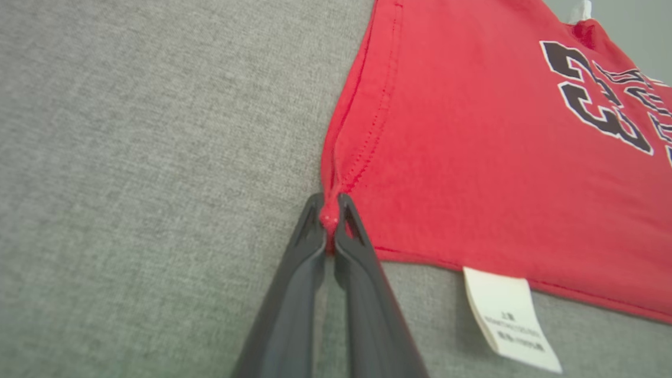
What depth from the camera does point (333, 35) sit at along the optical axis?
145 millimetres

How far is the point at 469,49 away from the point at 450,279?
146mm

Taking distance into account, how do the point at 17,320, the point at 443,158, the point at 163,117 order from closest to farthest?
the point at 17,320, the point at 163,117, the point at 443,158

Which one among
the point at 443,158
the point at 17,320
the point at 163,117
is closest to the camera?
the point at 17,320

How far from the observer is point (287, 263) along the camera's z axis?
0.073 m

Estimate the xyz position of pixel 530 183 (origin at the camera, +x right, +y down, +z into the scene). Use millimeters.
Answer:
(95, -3, 144)

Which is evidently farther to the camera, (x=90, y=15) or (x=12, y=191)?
(x=90, y=15)

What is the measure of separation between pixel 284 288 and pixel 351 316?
0.055 feet

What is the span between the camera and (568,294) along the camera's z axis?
0.120 meters

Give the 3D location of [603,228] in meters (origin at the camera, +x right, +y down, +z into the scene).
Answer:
(0.133, 0.020, 0.145)

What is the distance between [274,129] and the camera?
108 mm

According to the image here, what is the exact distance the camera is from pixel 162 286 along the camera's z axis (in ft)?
0.250

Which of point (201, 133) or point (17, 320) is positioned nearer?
point (17, 320)

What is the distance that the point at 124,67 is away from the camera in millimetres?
99

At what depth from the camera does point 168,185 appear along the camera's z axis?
0.087 metres

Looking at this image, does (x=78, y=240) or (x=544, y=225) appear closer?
(x=78, y=240)

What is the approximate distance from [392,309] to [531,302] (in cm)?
7.3

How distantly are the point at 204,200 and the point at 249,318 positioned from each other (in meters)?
0.038

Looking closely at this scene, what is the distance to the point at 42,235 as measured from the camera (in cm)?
7.1

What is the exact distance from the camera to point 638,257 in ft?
0.469

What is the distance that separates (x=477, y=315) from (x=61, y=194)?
132 millimetres

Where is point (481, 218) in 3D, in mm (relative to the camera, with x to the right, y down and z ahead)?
(62, 12, 125)

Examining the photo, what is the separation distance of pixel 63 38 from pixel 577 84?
11.92 inches
